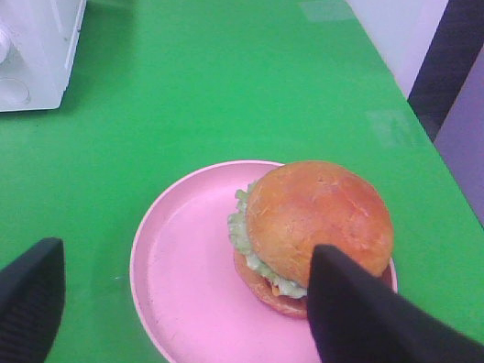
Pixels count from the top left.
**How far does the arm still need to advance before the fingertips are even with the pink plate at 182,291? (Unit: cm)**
21.2 cm

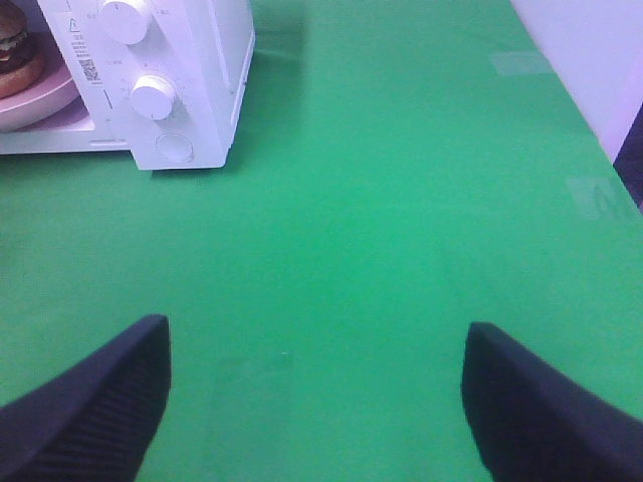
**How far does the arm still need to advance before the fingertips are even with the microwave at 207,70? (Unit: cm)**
37.5 cm

